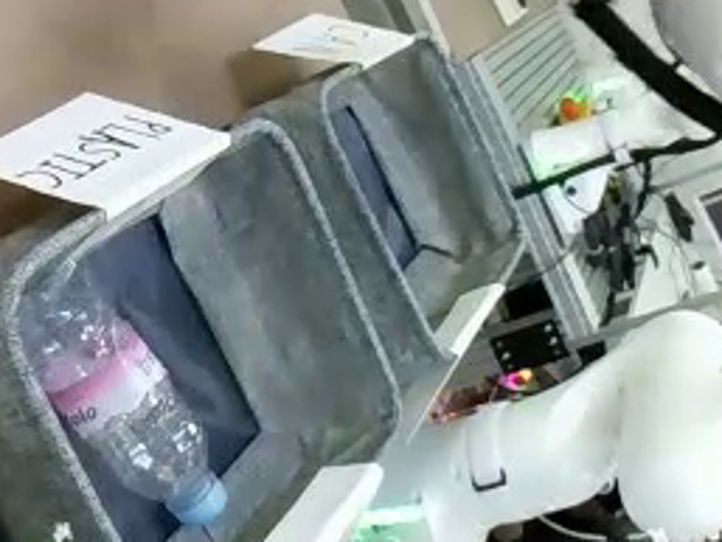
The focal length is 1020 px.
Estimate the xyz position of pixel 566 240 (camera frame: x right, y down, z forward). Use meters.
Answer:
(0.427, -0.067, 2.095)

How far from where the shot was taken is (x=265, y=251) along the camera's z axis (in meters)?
0.657

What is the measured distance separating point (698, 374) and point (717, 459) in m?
0.087

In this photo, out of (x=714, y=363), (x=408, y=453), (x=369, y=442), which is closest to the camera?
(x=369, y=442)

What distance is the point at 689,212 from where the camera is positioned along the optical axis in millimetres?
2599

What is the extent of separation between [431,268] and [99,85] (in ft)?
1.308

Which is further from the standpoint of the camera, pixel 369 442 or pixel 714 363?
pixel 714 363

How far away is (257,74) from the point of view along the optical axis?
0.822 metres

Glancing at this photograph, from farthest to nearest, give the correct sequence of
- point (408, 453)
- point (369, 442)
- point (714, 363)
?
point (408, 453), point (714, 363), point (369, 442)

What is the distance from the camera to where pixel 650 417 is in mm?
823

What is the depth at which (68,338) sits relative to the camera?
483 millimetres

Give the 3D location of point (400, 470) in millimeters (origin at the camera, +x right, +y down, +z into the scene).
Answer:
(39, 190, 960)

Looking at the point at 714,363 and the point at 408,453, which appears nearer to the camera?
the point at 714,363

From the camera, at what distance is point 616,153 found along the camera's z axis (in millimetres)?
2160

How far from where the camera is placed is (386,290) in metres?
0.708

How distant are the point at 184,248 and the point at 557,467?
427 millimetres

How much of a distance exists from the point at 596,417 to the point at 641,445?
86 mm

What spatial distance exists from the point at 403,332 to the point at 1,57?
32.8 centimetres

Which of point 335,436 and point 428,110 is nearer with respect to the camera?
point 335,436

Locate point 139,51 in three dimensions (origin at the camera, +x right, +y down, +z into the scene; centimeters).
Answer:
(-15.5, -15.6, 69.7)

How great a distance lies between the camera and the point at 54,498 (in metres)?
0.411

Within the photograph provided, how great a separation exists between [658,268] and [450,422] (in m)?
1.648

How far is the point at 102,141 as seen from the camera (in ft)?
1.725
